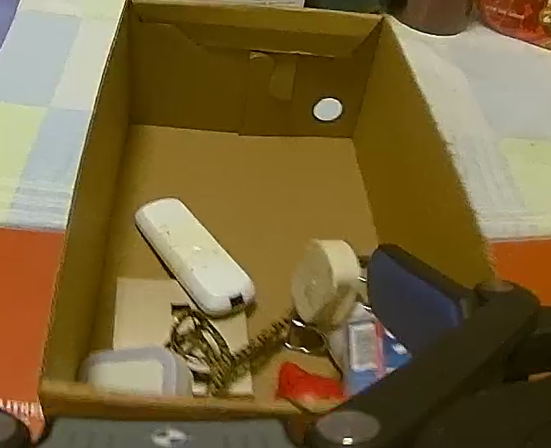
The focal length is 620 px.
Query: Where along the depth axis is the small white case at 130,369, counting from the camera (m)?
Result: About 0.318 metres from the camera.
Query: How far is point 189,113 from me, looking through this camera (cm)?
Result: Roughly 52.1 centimetres from the viewpoint.
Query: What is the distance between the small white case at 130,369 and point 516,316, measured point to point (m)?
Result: I get 0.260 metres.
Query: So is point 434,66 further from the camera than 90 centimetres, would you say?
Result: no
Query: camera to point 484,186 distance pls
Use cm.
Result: Approximately 54.4 centimetres.
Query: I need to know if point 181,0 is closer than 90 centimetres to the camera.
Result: yes
